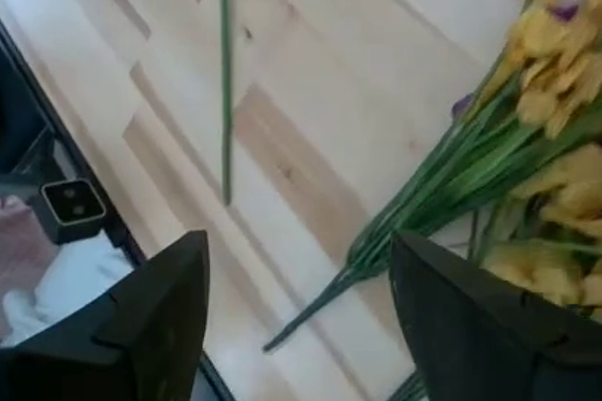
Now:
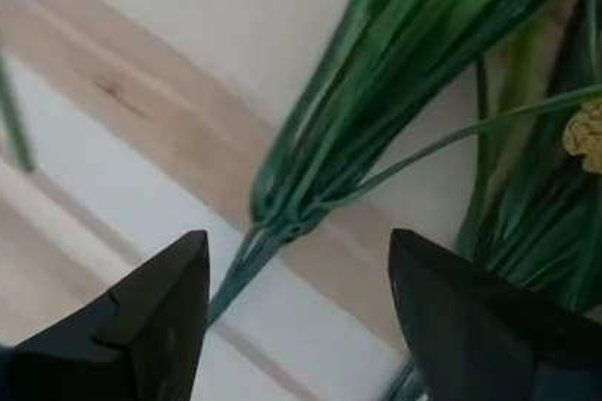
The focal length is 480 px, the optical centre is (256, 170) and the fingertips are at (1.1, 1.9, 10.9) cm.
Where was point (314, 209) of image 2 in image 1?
[379, 264]
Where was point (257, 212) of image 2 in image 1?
[350, 258]
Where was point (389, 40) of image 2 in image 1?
[427, 196]
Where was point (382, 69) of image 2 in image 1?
[422, 207]
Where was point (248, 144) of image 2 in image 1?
[354, 222]
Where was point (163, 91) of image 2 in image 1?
[315, 183]
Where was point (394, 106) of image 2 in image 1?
[425, 224]
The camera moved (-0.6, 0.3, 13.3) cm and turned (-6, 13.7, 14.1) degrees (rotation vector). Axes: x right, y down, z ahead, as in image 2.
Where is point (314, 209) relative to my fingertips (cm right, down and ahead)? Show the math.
Same point in image 1: (379, 264)
Lens distortion: small
Corrected for the turn = (379, 264) rotated by (6, -13.7, -14.1) degrees = (274, 193)
Shift in x = 274 - 314 = -40 px
Pixels from centre = 274 - 256 = 18 px
Depth = (focal length * move right - pixels from centre * move ahead) / shift = (480 * (-0.6) - 18 * 13.3) / (-40) = (-288 - 239.4) / (-40) = -527.4 / (-40) = 13.2 cm
Right of the camera = (x - centre x) * depth / focal length = (314 - 256) * 13.2 / 480 = 1.6 cm
Down from the camera = (y - centre y) * depth / focal length = (209 - 170) * 13.2 / 480 = 1.1 cm
Offset = (right, down, depth) - fingertips = (1.6, 1.1, 13.2) - (1.1, 1.9, 10.9) = (0.5, -0.8, 2.3) cm
Is that point where the fingertips would close? no
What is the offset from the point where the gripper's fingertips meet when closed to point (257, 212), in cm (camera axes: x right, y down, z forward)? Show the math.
Same point in image 1: (350, 258)
Lens distortion: small, but the shift is too small to rely on once the turn is undone
Estimated depth: about 15.1 cm
Right of the camera = (x - centre x) * depth / focal length = (257 - 256) * 15.1 / 480 = 0.0 cm
Down from the camera = (y - centre y) * depth / focal length = (212 - 170) * 15.1 / 480 = 1.3 cm
Offset = (right, down, depth) - fingertips = (0.0, 1.3, 15.1) - (1.1, 1.9, 10.9) = (-1.1, -0.6, 4.2) cm
Is that point where the fingertips would close? no
